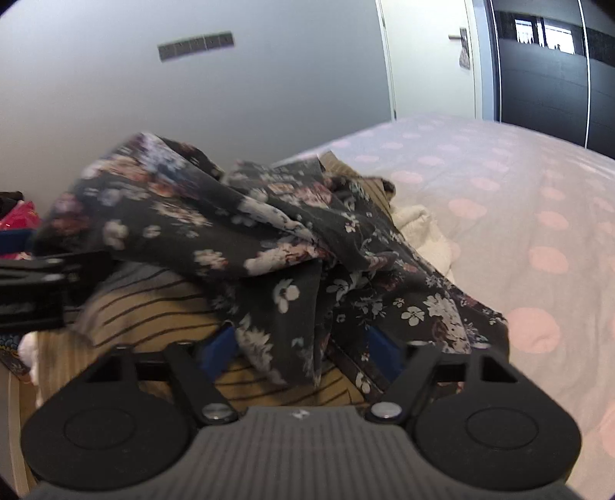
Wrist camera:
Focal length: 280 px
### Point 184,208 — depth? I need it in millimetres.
172 millimeters

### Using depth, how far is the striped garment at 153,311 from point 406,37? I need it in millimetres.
2444 millimeters

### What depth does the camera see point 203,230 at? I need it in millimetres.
162 millimeters

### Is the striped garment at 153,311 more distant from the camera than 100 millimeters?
Yes

